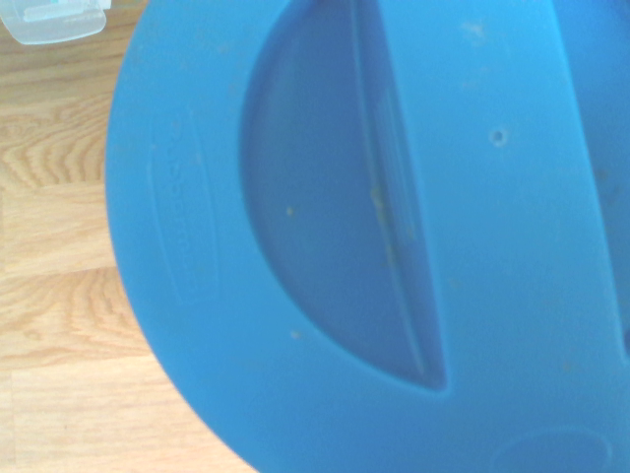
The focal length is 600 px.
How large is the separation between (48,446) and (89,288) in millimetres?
88

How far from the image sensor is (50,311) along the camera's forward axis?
33.8cm

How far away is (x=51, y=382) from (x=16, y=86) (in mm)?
171

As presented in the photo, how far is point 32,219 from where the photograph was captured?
343mm

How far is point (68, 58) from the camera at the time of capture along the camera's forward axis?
35.2 cm

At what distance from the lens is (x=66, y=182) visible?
0.34 meters

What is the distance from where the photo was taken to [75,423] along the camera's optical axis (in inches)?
13.03

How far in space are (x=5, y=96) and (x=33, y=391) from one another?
170 mm

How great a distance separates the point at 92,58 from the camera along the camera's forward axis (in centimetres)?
35.2

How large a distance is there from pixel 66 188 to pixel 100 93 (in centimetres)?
5.9

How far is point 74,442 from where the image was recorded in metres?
0.33

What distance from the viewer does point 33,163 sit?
0.35m

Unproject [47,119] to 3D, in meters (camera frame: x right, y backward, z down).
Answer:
(-0.155, -0.348, -0.065)

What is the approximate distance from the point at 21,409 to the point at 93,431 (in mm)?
42

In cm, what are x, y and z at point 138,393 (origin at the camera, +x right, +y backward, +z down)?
(-9.8, -33.3, 9.0)

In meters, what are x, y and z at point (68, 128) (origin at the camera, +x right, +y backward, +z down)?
(-0.143, -0.348, -0.059)

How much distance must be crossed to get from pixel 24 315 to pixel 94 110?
12.3 cm

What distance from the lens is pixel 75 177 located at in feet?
1.13
